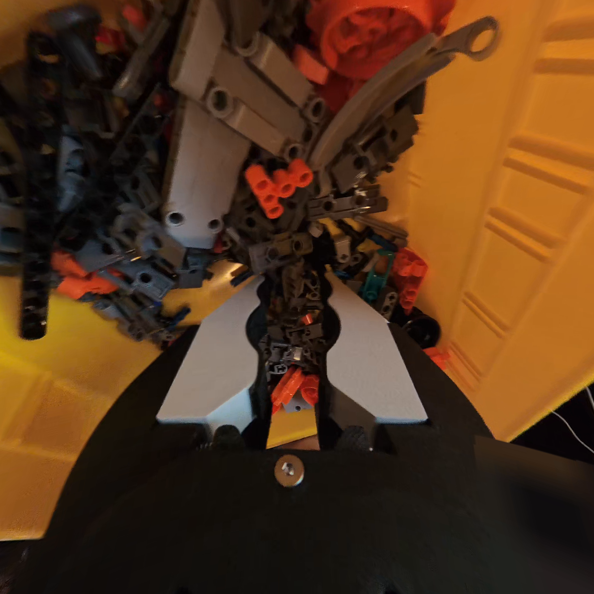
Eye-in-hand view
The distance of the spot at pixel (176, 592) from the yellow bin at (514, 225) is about 12.4 centimeters.
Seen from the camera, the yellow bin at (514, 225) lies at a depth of 8.5 centimeters.
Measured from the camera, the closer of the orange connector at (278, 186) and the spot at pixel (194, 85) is the spot at pixel (194, 85).
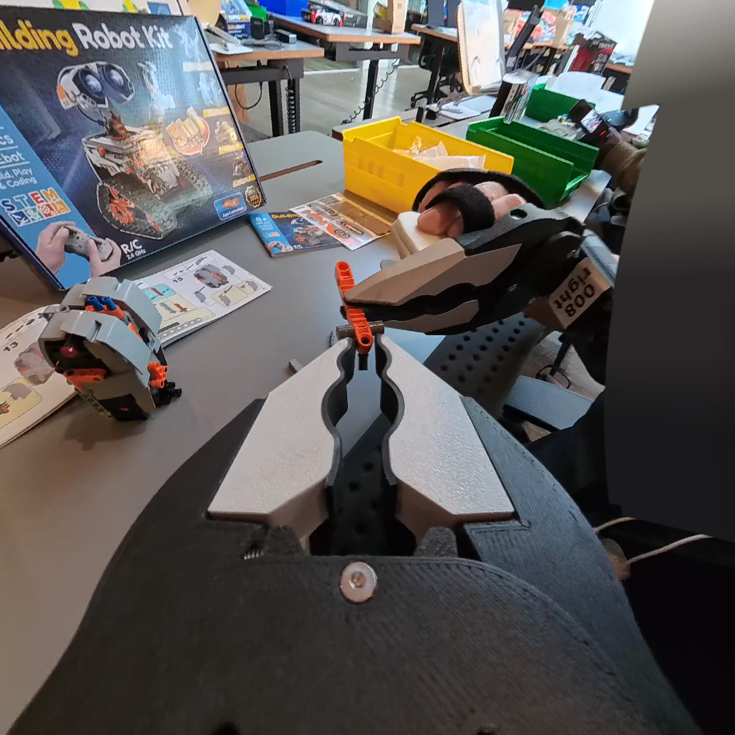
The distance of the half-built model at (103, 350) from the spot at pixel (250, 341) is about 15.9 centimeters.
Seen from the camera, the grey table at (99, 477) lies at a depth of 25.5 centimeters.
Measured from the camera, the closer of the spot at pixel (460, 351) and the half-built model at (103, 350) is the half-built model at (103, 350).
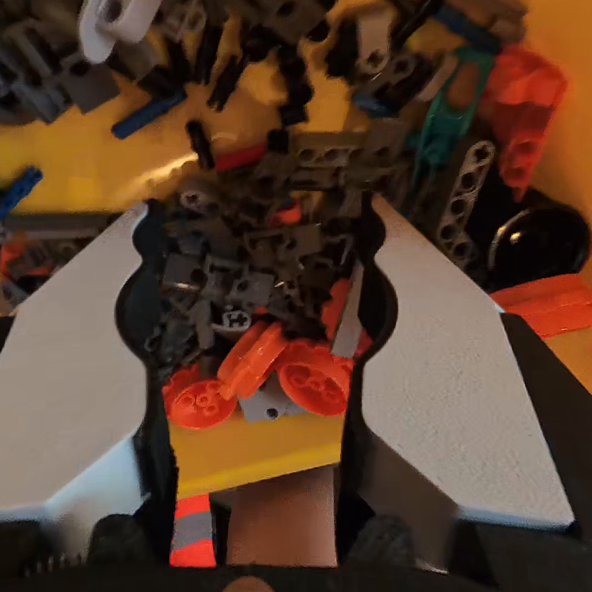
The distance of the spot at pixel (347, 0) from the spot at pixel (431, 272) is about 7.5 centimeters.
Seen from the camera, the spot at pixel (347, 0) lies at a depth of 12.7 centimeters.
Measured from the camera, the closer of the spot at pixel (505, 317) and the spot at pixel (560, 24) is the spot at pixel (505, 317).
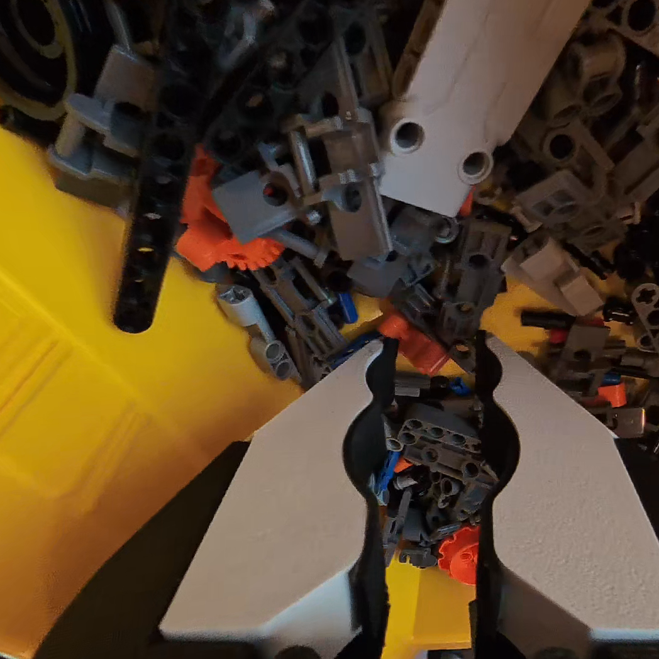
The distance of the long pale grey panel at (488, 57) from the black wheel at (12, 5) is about 8.5 centimeters.
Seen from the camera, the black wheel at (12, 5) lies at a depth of 11.2 centimeters.
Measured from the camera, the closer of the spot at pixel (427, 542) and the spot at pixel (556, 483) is the spot at pixel (556, 483).
